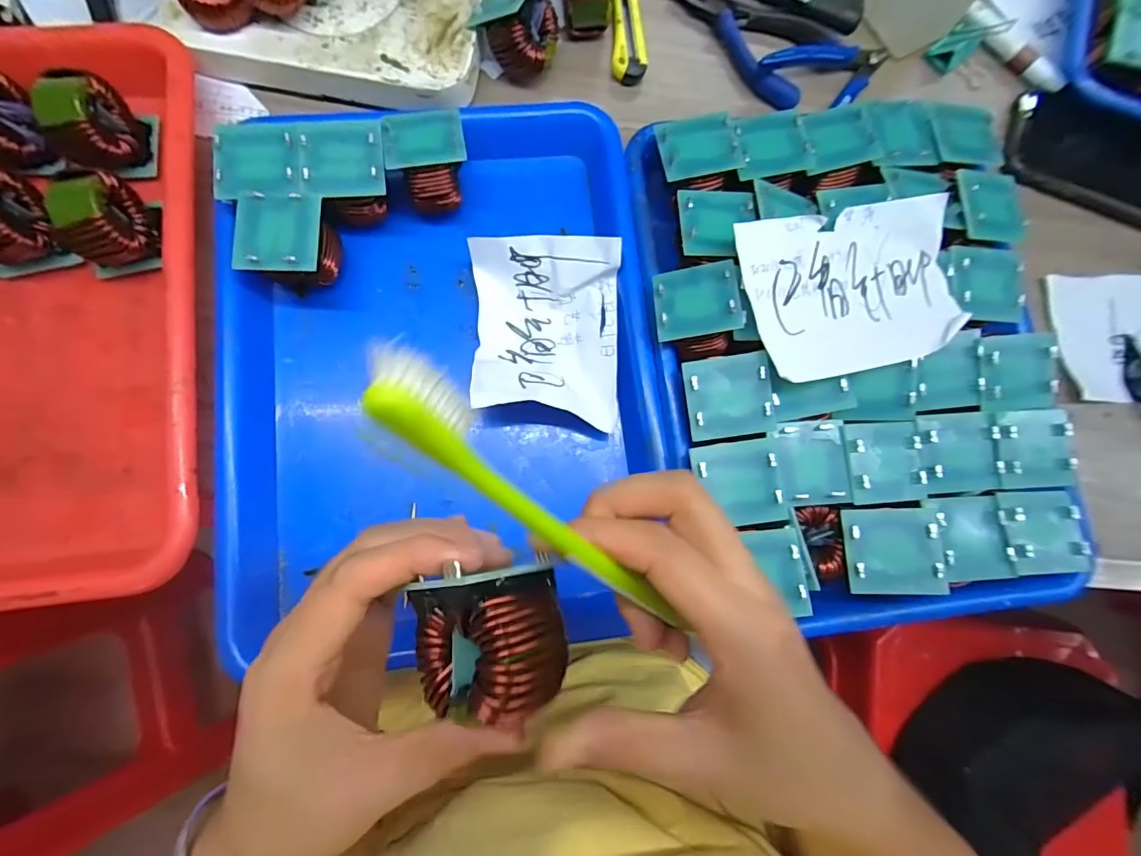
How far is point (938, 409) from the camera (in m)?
0.272
